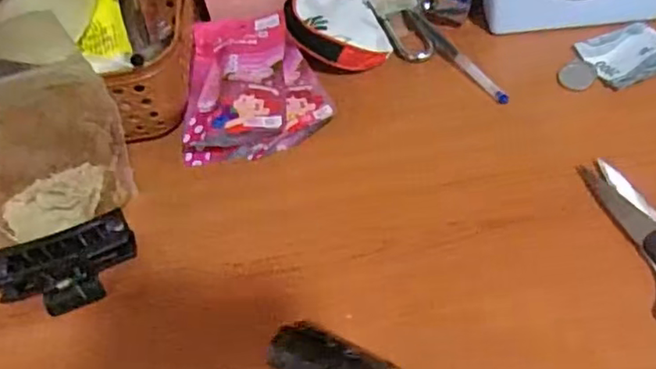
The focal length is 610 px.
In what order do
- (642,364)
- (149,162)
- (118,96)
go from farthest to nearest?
1. (149,162)
2. (118,96)
3. (642,364)

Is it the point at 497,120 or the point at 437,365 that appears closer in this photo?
the point at 437,365

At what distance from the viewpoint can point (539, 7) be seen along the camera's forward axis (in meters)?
0.486

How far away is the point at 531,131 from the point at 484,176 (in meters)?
0.056

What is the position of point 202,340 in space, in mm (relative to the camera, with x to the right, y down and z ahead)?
(-76, 94, 379)

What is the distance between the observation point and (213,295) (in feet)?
1.300

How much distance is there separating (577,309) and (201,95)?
309 millimetres

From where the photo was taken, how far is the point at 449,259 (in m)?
0.386

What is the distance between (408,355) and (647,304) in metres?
0.143

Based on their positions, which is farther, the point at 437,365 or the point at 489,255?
the point at 489,255

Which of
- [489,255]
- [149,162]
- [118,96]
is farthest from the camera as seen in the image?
[149,162]

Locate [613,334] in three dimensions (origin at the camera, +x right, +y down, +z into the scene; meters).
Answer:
(0.165, 0.087, 0.343)

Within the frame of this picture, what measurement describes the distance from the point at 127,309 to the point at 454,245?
0.211 meters

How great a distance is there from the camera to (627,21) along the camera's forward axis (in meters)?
0.497

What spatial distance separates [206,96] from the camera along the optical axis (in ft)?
1.554

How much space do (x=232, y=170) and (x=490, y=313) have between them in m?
0.215

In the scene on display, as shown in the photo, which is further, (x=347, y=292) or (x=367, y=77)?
(x=367, y=77)

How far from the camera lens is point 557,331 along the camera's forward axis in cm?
34.9

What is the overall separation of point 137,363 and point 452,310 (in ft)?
0.627

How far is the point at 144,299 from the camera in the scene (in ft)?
1.313

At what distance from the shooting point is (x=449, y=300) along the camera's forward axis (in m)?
0.368

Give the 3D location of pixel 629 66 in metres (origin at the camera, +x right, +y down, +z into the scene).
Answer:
(0.237, -0.093, 0.459)

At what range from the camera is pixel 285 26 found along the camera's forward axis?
505 millimetres
